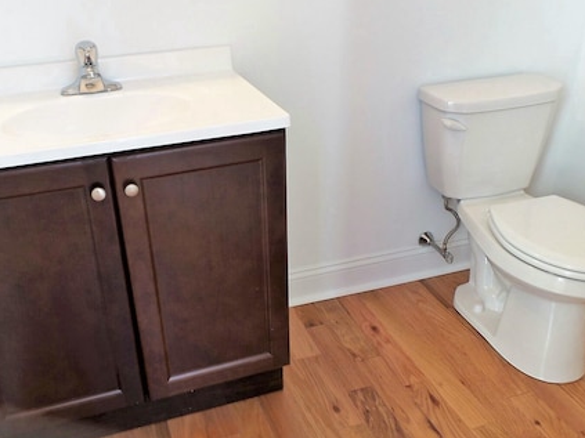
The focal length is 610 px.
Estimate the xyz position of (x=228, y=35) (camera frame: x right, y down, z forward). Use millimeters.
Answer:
(-180, -520, 1716)

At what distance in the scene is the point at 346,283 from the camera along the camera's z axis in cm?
225

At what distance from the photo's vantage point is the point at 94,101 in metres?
1.55

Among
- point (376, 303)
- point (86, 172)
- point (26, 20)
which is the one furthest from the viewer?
point (376, 303)

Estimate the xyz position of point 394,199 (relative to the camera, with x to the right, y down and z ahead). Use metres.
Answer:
(0.36, -0.07, 2.17)

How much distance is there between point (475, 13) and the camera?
194 cm

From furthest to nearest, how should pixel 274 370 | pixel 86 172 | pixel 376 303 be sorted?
1. pixel 376 303
2. pixel 274 370
3. pixel 86 172

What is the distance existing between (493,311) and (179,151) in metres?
1.29

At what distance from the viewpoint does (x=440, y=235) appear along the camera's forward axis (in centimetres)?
231

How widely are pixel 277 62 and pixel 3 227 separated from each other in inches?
36.0

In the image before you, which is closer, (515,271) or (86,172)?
(86,172)

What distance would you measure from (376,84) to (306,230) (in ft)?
1.74

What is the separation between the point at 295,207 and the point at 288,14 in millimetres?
621

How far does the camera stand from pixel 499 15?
1.98 meters

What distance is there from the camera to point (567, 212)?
1.90 m

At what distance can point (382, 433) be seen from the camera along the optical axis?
1.68 meters

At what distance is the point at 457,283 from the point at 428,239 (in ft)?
0.69

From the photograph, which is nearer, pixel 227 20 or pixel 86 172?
pixel 86 172

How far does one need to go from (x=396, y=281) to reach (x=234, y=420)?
885 millimetres

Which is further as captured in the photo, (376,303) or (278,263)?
(376,303)

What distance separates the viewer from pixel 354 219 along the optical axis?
214cm

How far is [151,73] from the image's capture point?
1.67 m

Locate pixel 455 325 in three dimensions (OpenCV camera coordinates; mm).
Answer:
(551, 361, 2106)
